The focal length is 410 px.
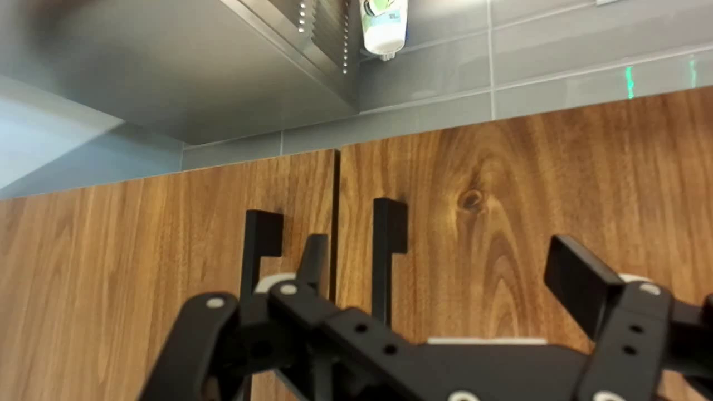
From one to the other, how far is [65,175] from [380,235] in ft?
2.330

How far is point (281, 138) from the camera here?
798mm

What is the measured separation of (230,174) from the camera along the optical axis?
372 mm

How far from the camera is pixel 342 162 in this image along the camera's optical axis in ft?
1.043

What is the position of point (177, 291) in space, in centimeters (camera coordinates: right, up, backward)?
(-16.8, -8.3, -37.7)

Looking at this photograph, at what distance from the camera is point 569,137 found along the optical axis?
24.5 centimetres

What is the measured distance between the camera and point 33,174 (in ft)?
2.216

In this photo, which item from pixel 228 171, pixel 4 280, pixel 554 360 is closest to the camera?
pixel 554 360

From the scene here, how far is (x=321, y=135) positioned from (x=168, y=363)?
2.258 feet

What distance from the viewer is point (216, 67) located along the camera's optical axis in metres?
0.542

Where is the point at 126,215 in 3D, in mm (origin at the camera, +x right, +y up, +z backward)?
(-247, -14, -432)

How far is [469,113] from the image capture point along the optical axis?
627 mm

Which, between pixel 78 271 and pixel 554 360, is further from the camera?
pixel 78 271

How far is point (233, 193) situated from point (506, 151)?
233mm

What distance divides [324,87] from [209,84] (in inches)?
6.60

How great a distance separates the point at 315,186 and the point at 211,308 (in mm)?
225

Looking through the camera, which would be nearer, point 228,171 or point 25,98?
point 228,171

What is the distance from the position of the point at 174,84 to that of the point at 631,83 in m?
0.628

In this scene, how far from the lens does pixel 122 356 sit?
0.395 m

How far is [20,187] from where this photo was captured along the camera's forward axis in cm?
65.7

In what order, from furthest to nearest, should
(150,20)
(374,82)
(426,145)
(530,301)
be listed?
(374,82) > (150,20) > (426,145) > (530,301)

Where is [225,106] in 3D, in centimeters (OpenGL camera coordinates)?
(-21.9, 15.7, -66.9)

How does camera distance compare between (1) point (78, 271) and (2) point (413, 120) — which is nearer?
(1) point (78, 271)
